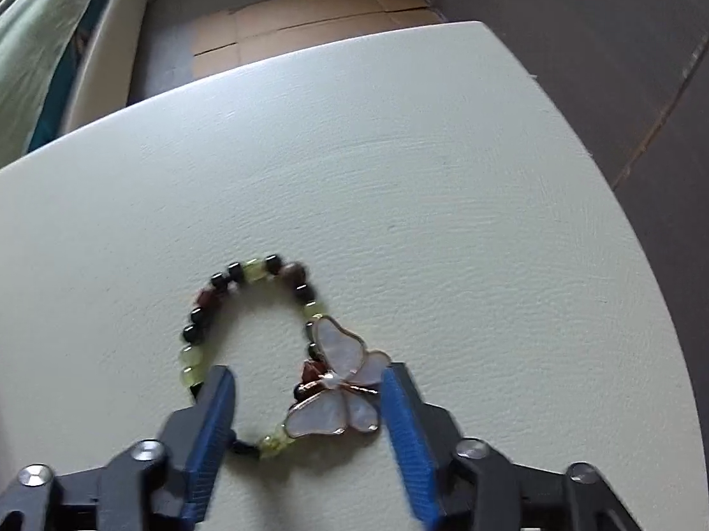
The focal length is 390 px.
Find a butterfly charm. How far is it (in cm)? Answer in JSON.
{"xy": [339, 388], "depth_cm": 12.3}
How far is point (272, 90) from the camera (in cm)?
18.7
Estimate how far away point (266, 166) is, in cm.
16.8
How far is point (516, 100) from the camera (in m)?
0.160
